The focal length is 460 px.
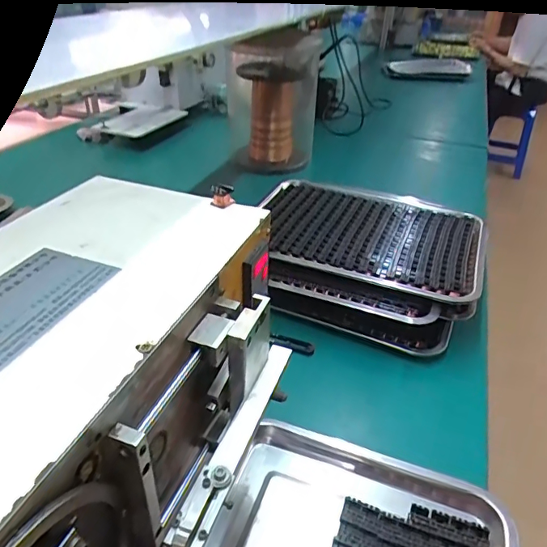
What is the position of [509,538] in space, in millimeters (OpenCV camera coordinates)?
(220, 247, 431)

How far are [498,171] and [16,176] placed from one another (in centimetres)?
214.7

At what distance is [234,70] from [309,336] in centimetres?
77.8

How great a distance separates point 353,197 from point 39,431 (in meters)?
0.734

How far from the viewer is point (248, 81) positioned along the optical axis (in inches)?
45.10

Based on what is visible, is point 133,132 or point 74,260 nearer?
point 74,260

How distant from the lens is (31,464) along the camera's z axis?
234mm

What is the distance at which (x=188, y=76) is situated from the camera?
1487 millimetres

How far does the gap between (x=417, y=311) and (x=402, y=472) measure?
21.3 centimetres

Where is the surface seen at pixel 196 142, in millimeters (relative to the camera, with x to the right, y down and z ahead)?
(-258, -438, 1541)

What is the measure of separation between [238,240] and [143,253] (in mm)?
84

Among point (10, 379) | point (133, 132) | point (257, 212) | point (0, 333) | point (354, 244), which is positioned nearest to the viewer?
point (10, 379)

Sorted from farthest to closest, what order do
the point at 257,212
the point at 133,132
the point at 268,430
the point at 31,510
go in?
the point at 133,132 > the point at 268,430 > the point at 257,212 > the point at 31,510

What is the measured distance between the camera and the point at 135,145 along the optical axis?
1.313m

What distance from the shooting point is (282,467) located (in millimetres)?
508

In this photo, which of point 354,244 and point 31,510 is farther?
point 354,244

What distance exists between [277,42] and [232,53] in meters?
0.127

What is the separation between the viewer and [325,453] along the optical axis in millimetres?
506

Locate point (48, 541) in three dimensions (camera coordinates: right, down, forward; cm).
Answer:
(-12.0, 14.3, 24.7)

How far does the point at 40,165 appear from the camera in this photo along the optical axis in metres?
1.325

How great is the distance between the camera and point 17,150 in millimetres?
1305

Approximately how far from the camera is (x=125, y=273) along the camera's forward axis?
37.2cm

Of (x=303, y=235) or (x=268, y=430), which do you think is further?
(x=303, y=235)
